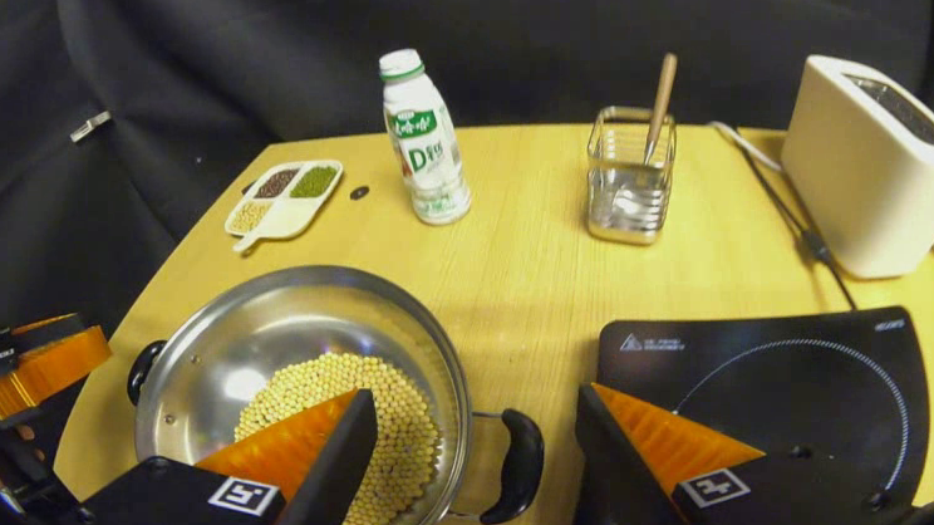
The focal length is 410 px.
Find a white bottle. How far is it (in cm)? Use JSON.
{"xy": [424, 136], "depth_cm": 37.5}
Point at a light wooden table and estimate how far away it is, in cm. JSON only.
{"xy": [532, 260], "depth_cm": 38.5}
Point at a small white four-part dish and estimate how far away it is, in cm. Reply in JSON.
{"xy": [285, 197], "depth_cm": 52.6}
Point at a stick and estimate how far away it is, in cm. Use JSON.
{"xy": [663, 99], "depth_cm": 35.8}
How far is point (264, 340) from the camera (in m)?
0.31
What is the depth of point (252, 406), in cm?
27.6
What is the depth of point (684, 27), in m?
0.51
